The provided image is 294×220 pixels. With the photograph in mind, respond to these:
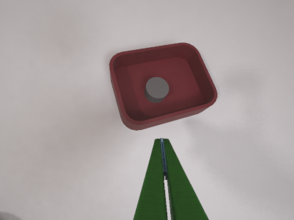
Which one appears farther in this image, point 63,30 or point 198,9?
point 198,9

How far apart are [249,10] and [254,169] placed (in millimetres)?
355

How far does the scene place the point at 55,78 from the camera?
0.263 metres

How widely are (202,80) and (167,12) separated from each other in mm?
174

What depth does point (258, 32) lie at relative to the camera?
36.8cm

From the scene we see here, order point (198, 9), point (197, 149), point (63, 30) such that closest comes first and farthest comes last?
point (197, 149), point (63, 30), point (198, 9)

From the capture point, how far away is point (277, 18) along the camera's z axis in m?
0.394

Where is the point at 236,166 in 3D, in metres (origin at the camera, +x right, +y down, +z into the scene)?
(0.139, 0.087, 0.265)

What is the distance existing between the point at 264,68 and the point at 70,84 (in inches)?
14.40

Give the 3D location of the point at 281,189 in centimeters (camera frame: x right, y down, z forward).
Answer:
(20.9, 12.2, 26.5)

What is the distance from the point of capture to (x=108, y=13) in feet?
1.045

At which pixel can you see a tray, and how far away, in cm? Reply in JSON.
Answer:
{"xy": [167, 66], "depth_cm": 29.9}

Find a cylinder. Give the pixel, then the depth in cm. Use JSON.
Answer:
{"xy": [156, 89], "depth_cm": 25.8}

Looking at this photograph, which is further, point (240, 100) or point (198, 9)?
point (198, 9)

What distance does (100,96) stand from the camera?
0.872ft

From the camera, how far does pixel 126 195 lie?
0.229 m

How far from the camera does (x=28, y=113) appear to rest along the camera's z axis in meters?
0.241

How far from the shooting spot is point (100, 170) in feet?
0.765

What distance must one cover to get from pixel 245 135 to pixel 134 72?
8.48 inches
